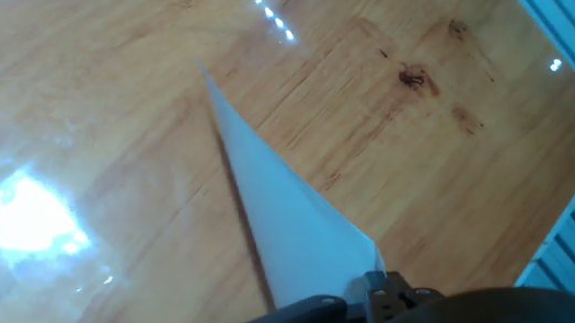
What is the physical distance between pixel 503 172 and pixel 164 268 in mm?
428

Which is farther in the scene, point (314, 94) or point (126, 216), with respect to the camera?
point (314, 94)

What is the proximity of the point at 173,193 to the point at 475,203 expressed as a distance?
361mm

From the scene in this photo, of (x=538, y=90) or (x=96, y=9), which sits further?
(x=538, y=90)

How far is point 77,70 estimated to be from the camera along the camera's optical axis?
478 millimetres

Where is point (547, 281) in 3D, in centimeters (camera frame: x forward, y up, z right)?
(61.7, -15.2, 32.7)

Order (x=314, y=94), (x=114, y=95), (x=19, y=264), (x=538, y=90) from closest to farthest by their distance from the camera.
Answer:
(x=19, y=264)
(x=114, y=95)
(x=314, y=94)
(x=538, y=90)

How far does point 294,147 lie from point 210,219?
0.392 feet

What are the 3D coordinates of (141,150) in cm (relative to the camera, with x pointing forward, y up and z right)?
(48.2, 1.0, -14.1)

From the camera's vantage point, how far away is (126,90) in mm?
489

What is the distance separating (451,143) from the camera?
0.606 metres

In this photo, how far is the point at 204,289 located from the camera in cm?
47.5

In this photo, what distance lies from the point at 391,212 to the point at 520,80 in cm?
27.7

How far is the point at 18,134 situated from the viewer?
1.476 feet

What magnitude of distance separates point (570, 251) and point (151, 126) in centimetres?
54.2

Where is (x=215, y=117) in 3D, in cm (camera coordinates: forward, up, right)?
(51.3, 4.5, -7.5)

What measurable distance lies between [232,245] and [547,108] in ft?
1.543

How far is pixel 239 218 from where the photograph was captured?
1.640ft

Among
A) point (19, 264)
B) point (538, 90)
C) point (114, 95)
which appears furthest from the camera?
point (538, 90)

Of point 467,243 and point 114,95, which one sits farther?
point 467,243

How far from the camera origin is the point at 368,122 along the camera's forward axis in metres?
0.573

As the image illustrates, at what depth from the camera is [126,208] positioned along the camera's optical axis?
0.467 metres

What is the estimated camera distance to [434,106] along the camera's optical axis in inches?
23.92
